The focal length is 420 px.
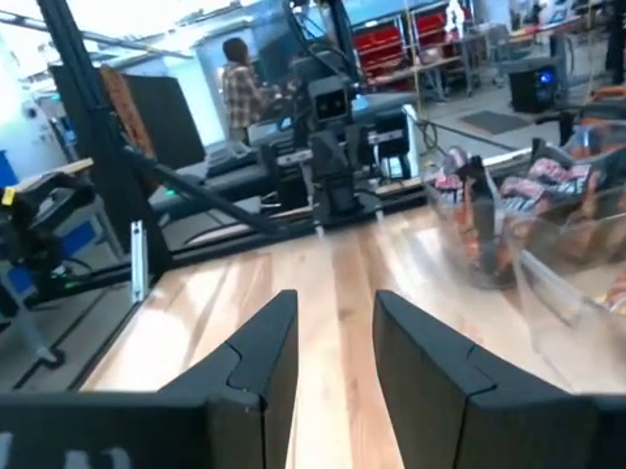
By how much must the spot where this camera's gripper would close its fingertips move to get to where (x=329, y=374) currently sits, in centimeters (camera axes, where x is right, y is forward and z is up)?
(0.9, 29.8, -11.6)

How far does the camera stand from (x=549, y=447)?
0.043m

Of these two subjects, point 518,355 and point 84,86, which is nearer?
point 518,355

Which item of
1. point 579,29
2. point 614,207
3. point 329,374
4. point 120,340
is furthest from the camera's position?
point 579,29

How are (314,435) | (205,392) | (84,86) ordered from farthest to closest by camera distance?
1. (84,86)
2. (314,435)
3. (205,392)

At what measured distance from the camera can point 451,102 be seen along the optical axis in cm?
536.1

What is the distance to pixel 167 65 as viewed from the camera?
4.308 m

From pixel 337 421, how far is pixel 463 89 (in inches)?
206.52

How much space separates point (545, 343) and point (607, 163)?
0.753 ft

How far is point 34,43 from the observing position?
4026mm

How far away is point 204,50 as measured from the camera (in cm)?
429.9

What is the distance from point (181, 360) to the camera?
495 millimetres

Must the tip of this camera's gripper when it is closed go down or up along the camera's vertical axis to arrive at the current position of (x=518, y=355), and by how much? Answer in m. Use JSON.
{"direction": "down", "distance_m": 0.086}

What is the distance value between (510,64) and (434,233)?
14.354 ft

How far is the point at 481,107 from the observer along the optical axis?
466.5 cm

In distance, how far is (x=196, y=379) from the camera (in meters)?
0.060

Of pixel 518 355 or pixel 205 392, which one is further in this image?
pixel 518 355

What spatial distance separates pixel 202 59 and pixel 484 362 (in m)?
4.787

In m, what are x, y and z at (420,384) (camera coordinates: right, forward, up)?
(0.019, 0.074, -0.026)

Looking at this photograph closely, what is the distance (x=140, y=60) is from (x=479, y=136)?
3.393 metres

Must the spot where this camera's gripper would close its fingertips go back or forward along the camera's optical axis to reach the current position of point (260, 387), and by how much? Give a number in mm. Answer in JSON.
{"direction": "back", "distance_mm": 51}

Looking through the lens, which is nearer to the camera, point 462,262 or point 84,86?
point 462,262

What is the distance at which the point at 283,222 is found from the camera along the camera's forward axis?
80.1 centimetres

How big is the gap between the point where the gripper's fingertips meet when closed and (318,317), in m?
0.408

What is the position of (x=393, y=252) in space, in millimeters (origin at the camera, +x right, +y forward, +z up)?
(116, 620, -26)

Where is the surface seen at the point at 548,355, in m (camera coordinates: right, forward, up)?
(0.199, 0.361, -0.102)
